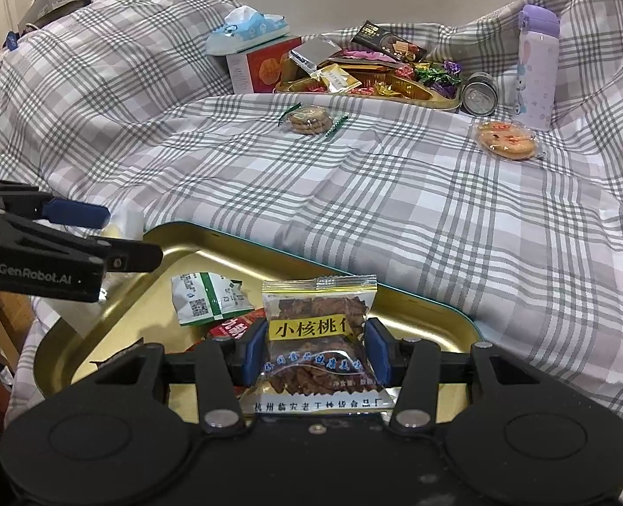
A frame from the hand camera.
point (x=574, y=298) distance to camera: 18.1 centimeters
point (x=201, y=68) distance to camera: 51.1 centimeters
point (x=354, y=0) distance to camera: 49.2 centimeters
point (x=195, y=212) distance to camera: 31.1 centimeters
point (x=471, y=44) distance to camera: 41.8 centimeters
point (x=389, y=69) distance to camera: 44.8 centimeters
